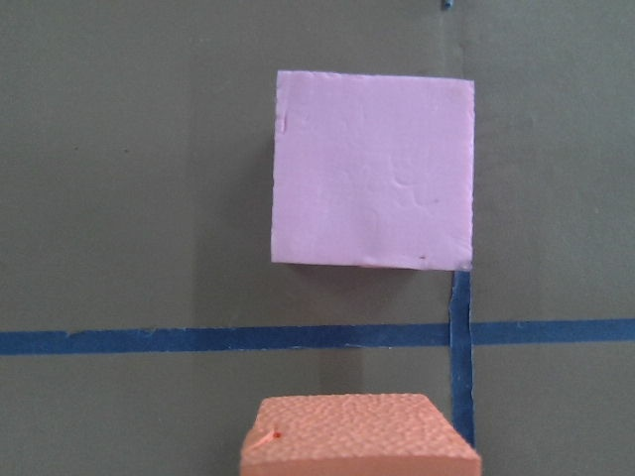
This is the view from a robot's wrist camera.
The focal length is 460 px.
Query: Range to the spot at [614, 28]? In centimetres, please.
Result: That's 21.0 cm.
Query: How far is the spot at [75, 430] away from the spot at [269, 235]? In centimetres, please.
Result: Straight line: 11.5 cm.
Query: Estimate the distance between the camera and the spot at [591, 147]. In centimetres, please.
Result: That's 20.8 cm.
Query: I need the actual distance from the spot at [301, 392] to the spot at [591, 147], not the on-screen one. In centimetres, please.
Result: Straight line: 17.0 cm.
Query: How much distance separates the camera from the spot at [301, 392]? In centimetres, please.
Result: About 19.7 cm from the camera.
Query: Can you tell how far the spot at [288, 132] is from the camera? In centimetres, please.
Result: Close to 14.2 cm.
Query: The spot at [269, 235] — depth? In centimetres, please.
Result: About 19.9 cm.
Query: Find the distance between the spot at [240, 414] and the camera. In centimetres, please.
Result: It's roughly 19.5 cm from the lens.
